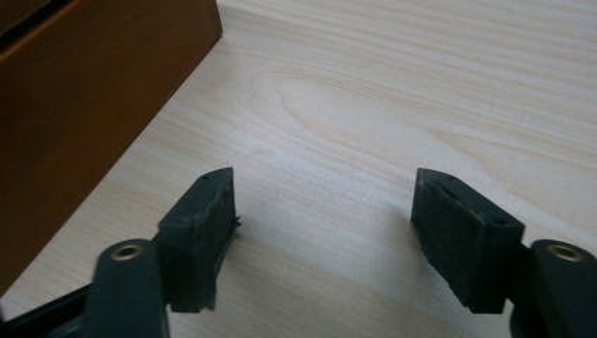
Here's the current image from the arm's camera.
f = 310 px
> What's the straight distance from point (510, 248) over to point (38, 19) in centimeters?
12.7 cm
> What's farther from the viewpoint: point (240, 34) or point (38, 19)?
point (240, 34)
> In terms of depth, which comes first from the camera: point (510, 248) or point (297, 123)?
point (510, 248)
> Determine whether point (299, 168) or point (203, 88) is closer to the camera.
point (299, 168)
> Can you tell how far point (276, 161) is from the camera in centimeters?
12.0 cm
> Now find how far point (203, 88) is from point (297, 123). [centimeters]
4.8 cm
